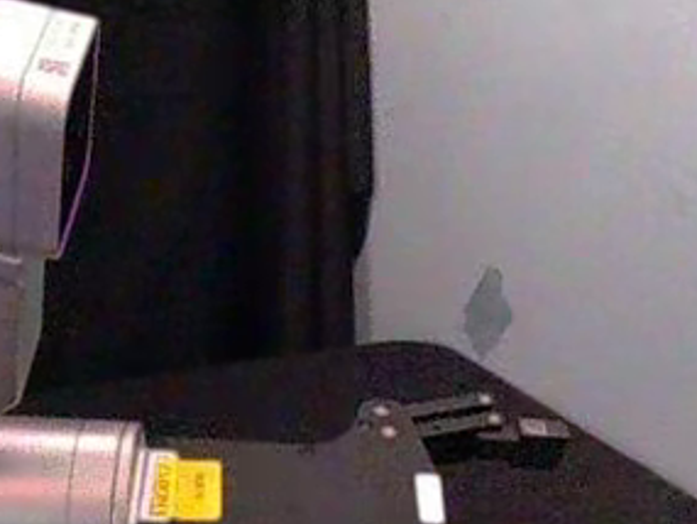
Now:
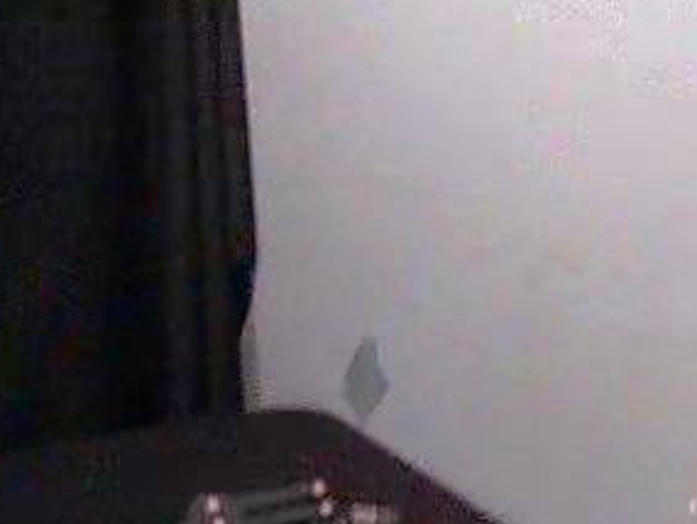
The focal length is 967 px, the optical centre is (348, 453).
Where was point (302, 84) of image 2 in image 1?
[430, 8]
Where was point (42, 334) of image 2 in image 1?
[161, 265]
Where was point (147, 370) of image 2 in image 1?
[262, 305]
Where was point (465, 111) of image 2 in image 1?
[612, 28]
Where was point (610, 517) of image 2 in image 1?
out of view
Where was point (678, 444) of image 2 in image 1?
out of view
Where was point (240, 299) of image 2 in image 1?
[356, 234]
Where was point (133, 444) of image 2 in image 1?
[253, 374]
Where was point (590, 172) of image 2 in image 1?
out of view
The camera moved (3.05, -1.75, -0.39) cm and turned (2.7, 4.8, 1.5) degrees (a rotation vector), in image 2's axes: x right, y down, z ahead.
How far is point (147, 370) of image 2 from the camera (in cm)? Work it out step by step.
In image 1: (262, 305)
Lens distortion: small
With the camera's turn undone = (262, 305) rotated by (-2.7, -4.8, -1.5) degrees = (177, 353)
Parallax in x = 177 − 147 = 30 px
Pixels from centre = 177 − 348 = -171 px
Depth = (focal length × move right − pixels from centre × move ahead) / parallax = (967 × 3.05 − (-171) × (-0.39)) / 30 = (2949.35 − 66.69) / 30 = 2882.66 / 30 = 96.1 cm
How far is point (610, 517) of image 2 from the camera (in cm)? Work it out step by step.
In image 1: out of view, so can't triangulate
Estimated depth ≈ 56.9 cm
